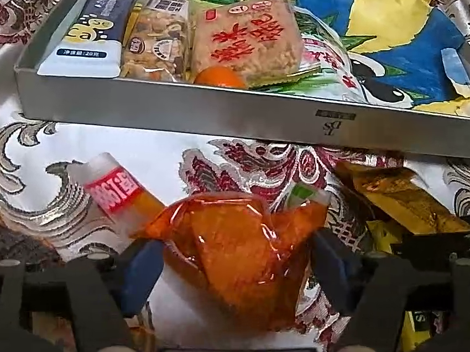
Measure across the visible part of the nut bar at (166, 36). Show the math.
Actual size ≈ 4.3 cm
Edge pixels: (125, 34), (190, 38)
Size in pixels = √((190 − 125)² + (38 − 34)²) = 65 px
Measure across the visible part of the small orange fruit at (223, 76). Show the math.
Actual size ≈ 2.6 cm
Edge pixels: (197, 74), (241, 78)
Size in pixels = √((241 − 197)² + (78 − 74)²) = 44 px
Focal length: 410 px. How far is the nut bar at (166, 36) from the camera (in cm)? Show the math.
Distance = focal length × actual size ÷ size in pixels = 410 × 4.3 ÷ 65 = 27.1 cm
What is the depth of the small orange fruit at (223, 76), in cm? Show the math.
Distance = focal length × actual size ÷ size in pixels = 410 × 2.6 ÷ 44 = 24.2 cm
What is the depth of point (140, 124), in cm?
22.5
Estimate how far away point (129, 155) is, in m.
0.207
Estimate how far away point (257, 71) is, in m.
0.251
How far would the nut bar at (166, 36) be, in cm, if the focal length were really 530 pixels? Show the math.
Distance = focal length × actual size ÷ size in pixels = 530 × 4.3 ÷ 65 = 35.1 cm
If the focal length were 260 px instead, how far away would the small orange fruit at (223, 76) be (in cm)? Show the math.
Distance = focal length × actual size ÷ size in pixels = 260 × 2.6 ÷ 44 = 15.4 cm
